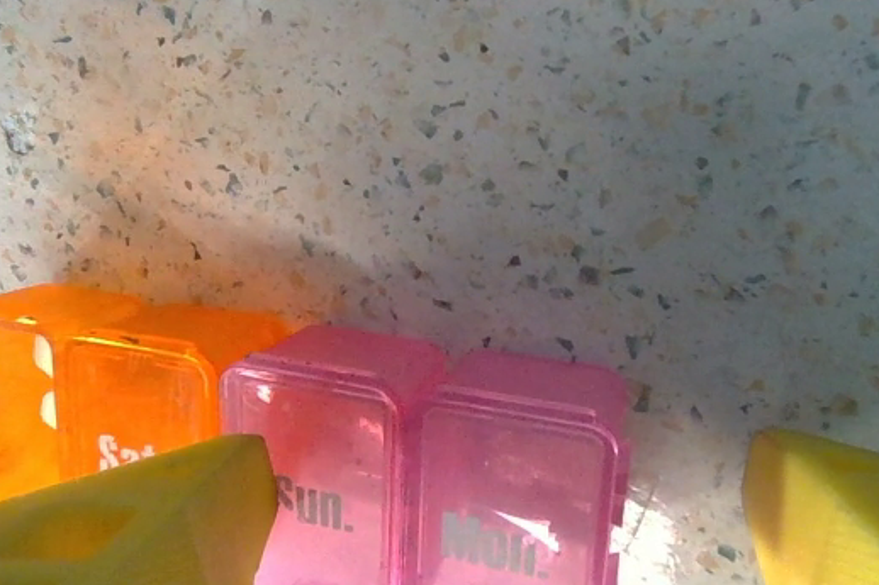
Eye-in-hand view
How far off are the gripper fingertips from the pill box at column 521, row 465, in inches?

0.4 inches

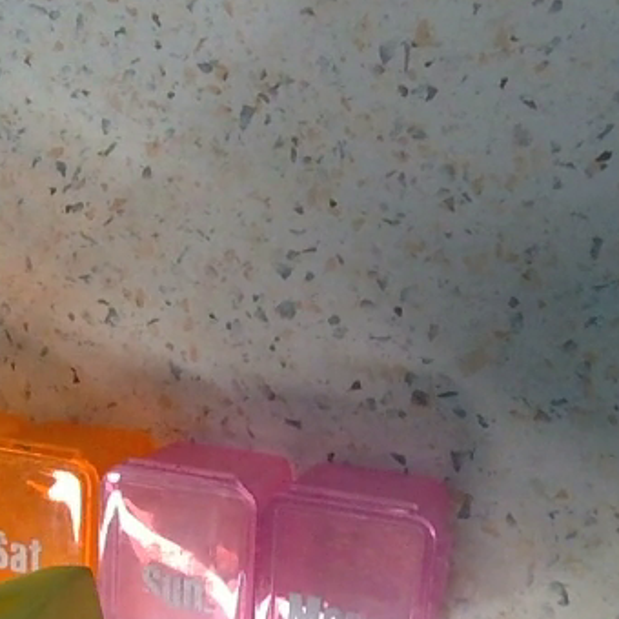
How far off are the gripper fingertips from the pill box at column 182, row 510, in inches?

1.5 inches

